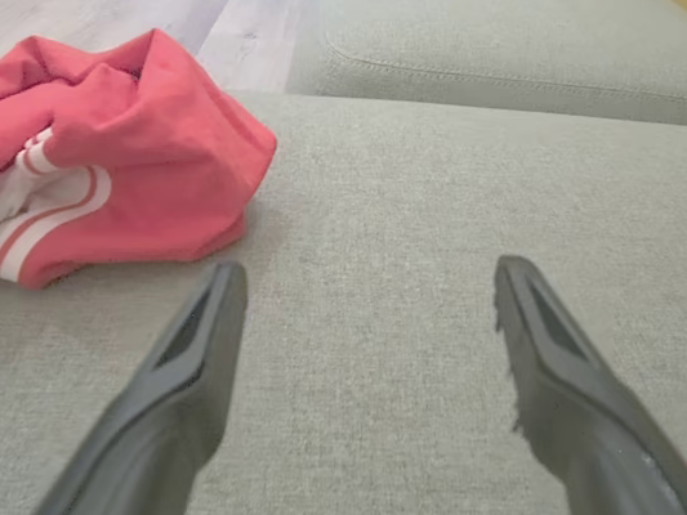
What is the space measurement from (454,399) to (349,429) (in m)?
0.041

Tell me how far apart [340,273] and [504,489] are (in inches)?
4.46

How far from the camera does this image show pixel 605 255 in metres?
0.309

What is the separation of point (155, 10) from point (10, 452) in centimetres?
151.5

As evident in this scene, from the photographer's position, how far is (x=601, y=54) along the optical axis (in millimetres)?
635

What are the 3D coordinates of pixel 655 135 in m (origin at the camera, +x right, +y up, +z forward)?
(0.215, 0.084, 0.423)

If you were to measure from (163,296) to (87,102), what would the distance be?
0.278ft

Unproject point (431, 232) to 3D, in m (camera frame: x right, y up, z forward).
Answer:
(0.043, 0.013, 0.314)

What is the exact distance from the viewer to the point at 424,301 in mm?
276

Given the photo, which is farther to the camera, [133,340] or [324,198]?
[324,198]

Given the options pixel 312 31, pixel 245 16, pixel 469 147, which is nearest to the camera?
pixel 469 147

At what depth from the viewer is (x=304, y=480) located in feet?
0.703

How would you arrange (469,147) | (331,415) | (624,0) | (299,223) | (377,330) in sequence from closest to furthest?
(331,415) < (377,330) < (299,223) < (469,147) < (624,0)

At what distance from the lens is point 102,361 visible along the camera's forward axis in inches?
9.60

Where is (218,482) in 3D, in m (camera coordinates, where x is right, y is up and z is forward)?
(-0.040, -0.071, 0.212)

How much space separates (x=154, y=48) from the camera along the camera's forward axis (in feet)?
0.887

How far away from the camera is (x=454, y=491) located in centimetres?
21.5

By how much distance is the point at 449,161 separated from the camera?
14.65 inches

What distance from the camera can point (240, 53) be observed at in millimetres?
1366

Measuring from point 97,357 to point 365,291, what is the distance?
0.109 meters

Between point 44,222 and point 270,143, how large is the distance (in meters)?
0.102

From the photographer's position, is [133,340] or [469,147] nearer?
[133,340]

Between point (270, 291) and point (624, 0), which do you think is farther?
point (624, 0)
